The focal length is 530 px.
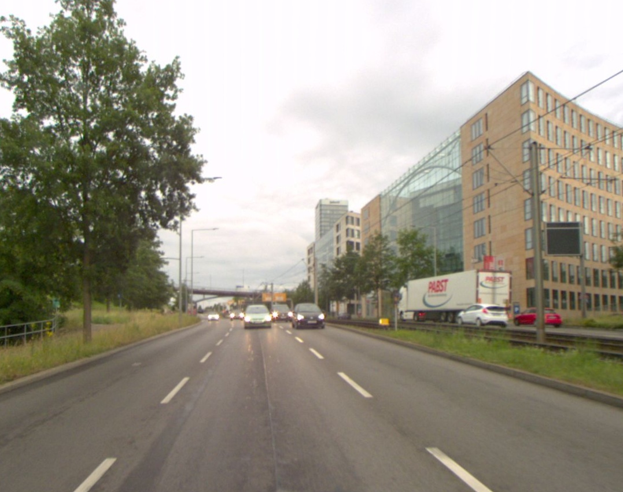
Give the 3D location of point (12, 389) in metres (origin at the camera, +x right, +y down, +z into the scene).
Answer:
(-5.84, 2.75, 9.33)

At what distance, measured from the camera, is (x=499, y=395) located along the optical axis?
8.99 metres

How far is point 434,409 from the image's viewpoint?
25.8 feet

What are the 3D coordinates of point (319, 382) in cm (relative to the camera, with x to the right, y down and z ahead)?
(9, 281, 1067)

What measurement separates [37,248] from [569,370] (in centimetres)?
1703

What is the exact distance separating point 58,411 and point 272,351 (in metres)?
9.64

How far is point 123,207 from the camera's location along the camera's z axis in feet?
57.9

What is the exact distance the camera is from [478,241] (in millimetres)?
76327

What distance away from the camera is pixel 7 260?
28.3 metres

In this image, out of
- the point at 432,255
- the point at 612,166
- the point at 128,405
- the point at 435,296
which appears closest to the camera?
the point at 128,405

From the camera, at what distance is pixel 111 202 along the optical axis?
17.5 meters

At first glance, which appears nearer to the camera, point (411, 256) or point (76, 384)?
point (76, 384)

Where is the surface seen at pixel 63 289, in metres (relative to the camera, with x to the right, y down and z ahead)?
(-15.48, 2.66, 30.74)

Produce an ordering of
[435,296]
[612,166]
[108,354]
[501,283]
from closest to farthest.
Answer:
[108,354], [501,283], [435,296], [612,166]

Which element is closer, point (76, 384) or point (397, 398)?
point (397, 398)

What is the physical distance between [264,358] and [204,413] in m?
7.38

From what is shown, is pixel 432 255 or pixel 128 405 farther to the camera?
pixel 432 255

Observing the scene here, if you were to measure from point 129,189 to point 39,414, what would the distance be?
1125cm

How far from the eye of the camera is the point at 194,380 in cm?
1110

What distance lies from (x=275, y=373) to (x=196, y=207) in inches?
389

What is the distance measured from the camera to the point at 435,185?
25442 millimetres

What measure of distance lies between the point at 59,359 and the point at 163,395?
20.1 feet

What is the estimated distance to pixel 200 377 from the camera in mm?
11552
